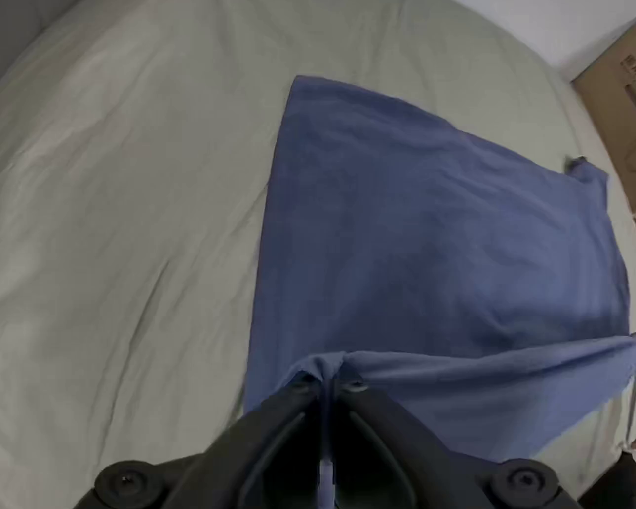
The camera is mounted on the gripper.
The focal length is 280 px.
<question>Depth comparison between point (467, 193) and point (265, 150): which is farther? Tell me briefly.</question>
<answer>Point (467, 193) is further away.</answer>
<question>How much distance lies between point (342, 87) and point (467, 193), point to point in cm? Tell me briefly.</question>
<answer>They're about 17.1cm apart.</answer>
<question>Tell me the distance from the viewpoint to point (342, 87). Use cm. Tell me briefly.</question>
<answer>It's roughly 26.3cm from the lens.</answer>
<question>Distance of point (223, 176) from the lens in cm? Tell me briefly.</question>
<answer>20.3cm from the camera.</answer>
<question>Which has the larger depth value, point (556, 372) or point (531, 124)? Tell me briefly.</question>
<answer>Point (531, 124).</answer>
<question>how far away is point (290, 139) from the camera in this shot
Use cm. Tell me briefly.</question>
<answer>Somewhere near 22.6cm.</answer>
